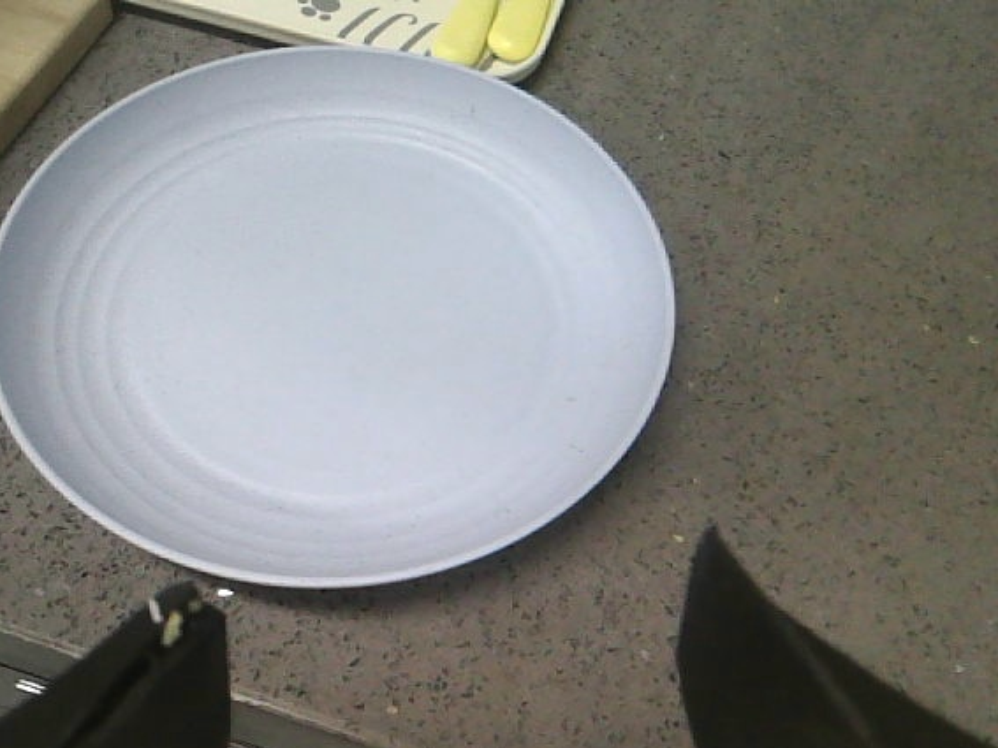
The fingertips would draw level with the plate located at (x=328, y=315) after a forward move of 8 in.
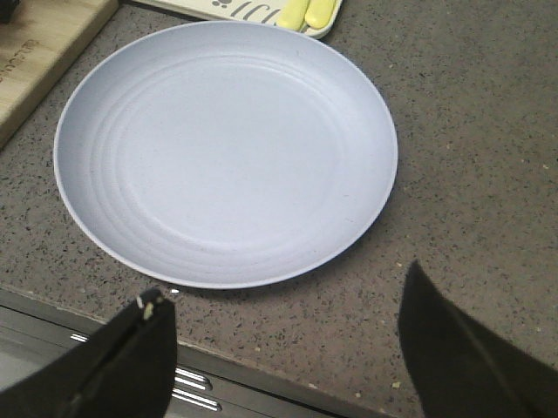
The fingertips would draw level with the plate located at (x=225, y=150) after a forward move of 8 in.
